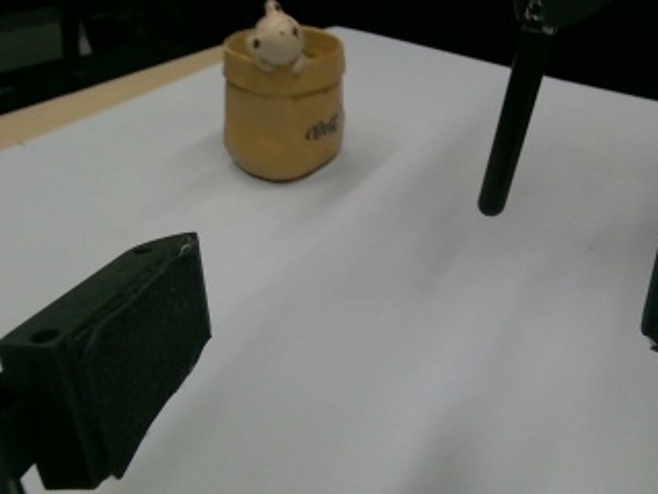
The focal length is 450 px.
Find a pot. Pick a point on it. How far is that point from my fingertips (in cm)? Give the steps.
Where the fingertips would meet: at (432, 276), depth ≈ 11.4 cm
Pot: at (280, 106), depth ≈ 26.6 cm
Ahead = object depth - fingertip depth = 26.6 - 11.4 = 15.2 cm
Right of the fingertips ≈ -7.8 cm
Down from the fingertips ≈ -9.2 cm
Total distance = √(ahead² + right² + down²) = √(15.2² + (-7.8)² + (-9.2)²) = 19.4 cm
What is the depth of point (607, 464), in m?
0.174
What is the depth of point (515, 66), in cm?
15.9
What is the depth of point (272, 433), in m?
0.173
